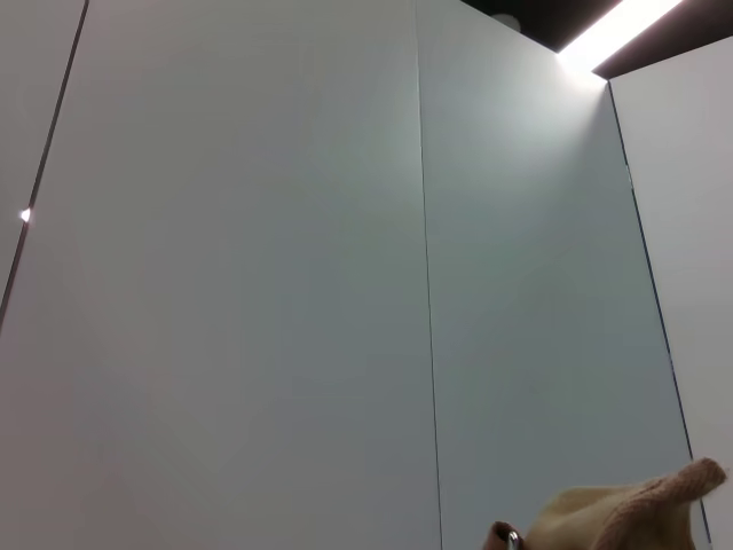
The spot at pixel (x=664, y=377) is more remote from the camera than the spot at pixel (x=338, y=494) by 28.4 centimetres.
The distance from the spot at pixel (x=102, y=55) to the spot at pixel (x=338, y=494) is 41.7 centimetres.
The photo places the spot at pixel (x=87, y=369) at a depth of 49.6 centimetres.
The spot at pixel (x=73, y=359) sits 49.3 centimetres from the camera.
The depth of the spot at pixel (x=430, y=114) is 83.3 centimetres.
The camera sees the spot at pixel (x=93, y=415) at a depth of 48.6 centimetres.
The camera sees the spot at pixel (x=102, y=55) at a depth of 59.8 centimetres.
